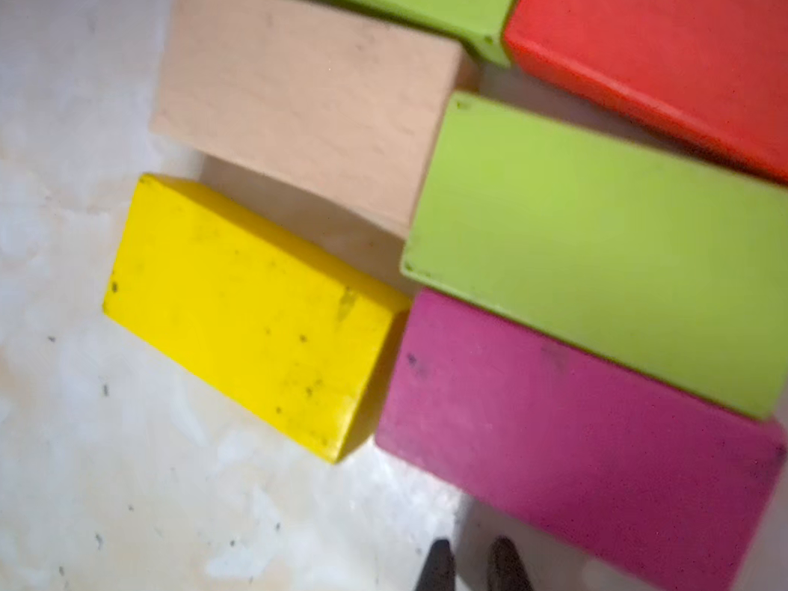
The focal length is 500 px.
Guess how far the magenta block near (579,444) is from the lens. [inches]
3.2 inches

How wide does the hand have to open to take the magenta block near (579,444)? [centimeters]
2.8 centimeters

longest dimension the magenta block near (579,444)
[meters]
0.060 meters

